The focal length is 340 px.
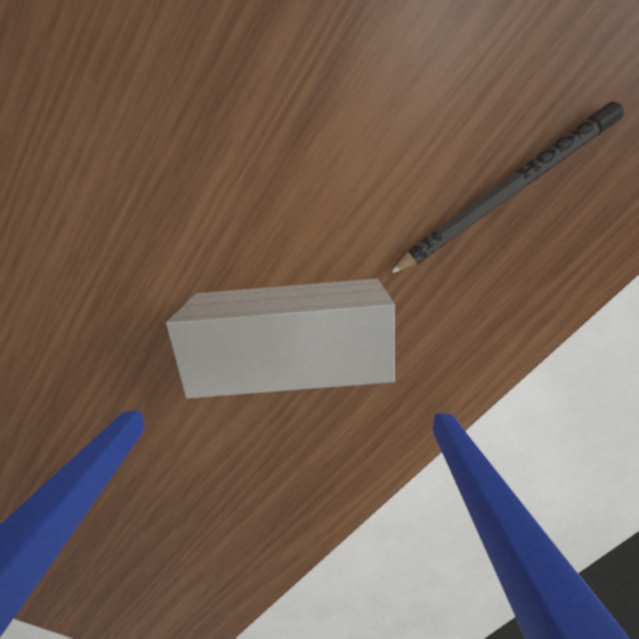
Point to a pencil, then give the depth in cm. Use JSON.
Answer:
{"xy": [514, 183], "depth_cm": 13.5}

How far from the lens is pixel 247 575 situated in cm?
23.3

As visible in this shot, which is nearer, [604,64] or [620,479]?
[604,64]

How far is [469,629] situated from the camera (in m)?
0.26

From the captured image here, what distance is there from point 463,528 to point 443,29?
264 millimetres

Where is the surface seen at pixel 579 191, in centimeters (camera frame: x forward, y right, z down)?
(14.4, 11.0, -5.4)

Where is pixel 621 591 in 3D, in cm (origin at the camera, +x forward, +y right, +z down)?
(126.9, 112.4, 101.4)

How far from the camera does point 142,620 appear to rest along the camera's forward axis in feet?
0.82

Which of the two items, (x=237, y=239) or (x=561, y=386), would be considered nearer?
(x=237, y=239)

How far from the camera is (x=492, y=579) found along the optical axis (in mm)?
241

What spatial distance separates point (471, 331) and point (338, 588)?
8.18 inches

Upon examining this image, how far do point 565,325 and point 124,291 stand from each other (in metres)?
0.21

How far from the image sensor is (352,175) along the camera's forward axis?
140mm

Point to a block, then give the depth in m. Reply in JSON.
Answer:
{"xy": [284, 338], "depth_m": 0.127}

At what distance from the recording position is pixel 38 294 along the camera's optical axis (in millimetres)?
156

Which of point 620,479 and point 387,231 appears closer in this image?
point 387,231

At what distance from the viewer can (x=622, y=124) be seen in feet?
0.44

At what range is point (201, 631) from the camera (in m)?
0.26

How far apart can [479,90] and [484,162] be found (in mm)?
26
